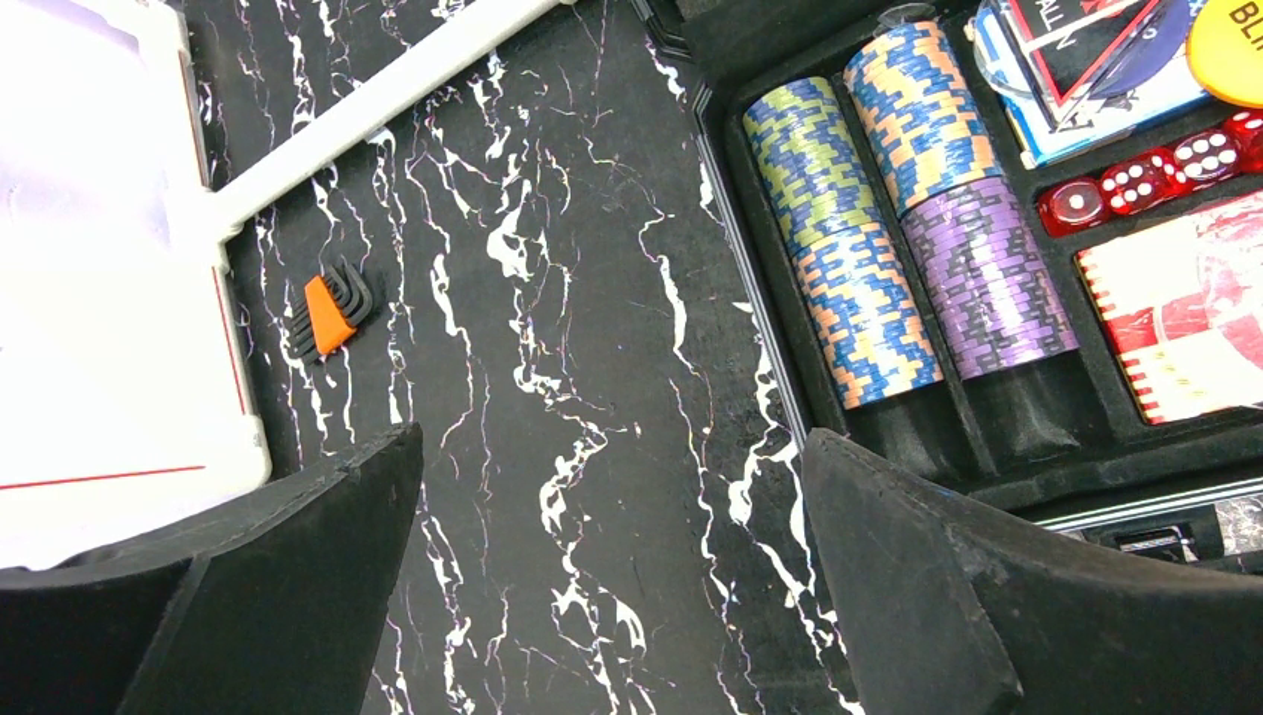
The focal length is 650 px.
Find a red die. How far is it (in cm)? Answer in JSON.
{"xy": [1071, 201], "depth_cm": 23.5}
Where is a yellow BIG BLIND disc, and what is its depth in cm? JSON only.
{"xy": [1225, 75], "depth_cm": 21.2}
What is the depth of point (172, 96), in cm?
50.5
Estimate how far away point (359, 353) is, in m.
0.427
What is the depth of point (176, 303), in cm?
48.5
